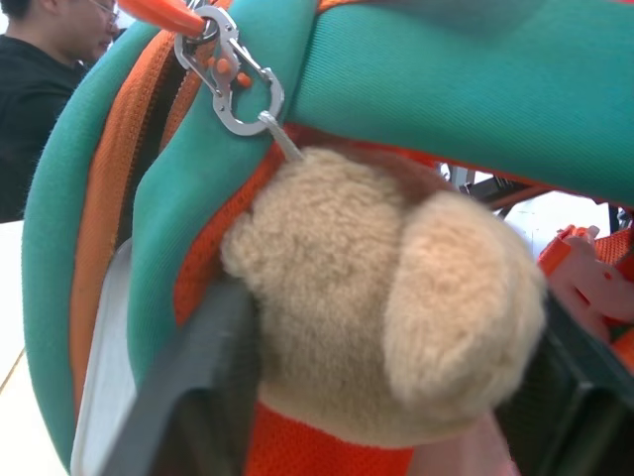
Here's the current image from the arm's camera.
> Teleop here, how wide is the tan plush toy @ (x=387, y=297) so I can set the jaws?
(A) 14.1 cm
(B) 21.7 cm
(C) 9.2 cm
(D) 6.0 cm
(D) 6.0 cm
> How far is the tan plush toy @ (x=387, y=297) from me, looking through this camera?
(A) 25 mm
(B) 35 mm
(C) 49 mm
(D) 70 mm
(D) 70 mm
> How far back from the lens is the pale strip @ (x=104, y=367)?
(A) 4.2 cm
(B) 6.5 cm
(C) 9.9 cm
(C) 9.9 cm
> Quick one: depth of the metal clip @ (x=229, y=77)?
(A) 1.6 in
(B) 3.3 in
(B) 3.3 in
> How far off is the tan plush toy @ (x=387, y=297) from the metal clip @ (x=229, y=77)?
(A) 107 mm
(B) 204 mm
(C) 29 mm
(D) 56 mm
(D) 56 mm
